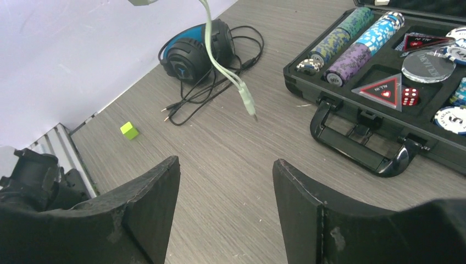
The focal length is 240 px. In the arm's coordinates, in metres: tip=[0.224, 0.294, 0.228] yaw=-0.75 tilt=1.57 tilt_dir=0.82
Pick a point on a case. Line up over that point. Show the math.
Case: at (434, 16)
Spot straight below the gripper: (277, 249)
Gap right in the image: about 0.302 m
Gap up in the image: about 0.303 m
Image right, in the arm's axes = (cos(yaw), sin(yaw)) = (cos(-0.75), sin(-0.75)) = (0.732, -0.682)
Image up, in the arm's axes = (-sin(yaw), cos(yaw)) = (0.682, 0.732)
Move = gap right * image right + gap up * image up = 0.302 * (0.732, -0.682) + 0.303 * (0.682, 0.732) = (0.428, 0.016) m
New position = tip + move = (0.224, 0.294) + (0.428, 0.016) = (0.652, 0.310) m
Distance to move = sqrt(0.428^2 + 0.016^2) = 0.428 m
Lined up to begin with (within 0.02 m)? 0.428 >= 0.02, so no
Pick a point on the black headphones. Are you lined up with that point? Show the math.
Black headphones: at (185, 60)
Spot straight below the gripper: (277, 249)
Gap right in the image: about -0.129 m
Gap up in the image: about 0.345 m
Image right, in the arm's axes = (cos(yaw), sin(yaw)) = (cos(-0.75), sin(-0.75)) = (0.732, -0.682)
Image up, in the arm's axes = (-sin(yaw), cos(yaw)) = (0.682, 0.732)
Move = gap right * image right + gap up * image up = -0.129 * (0.732, -0.682) + 0.345 * (0.682, 0.732) = (0.141, 0.341) m
New position = tip + move = (0.224, 0.294) + (0.141, 0.341) = (0.365, 0.635) m
Distance to move = sqrt(0.141^2 + 0.341^2) = 0.369 m
Lined up (within 0.02 m)? 0.369 >= 0.02, so no
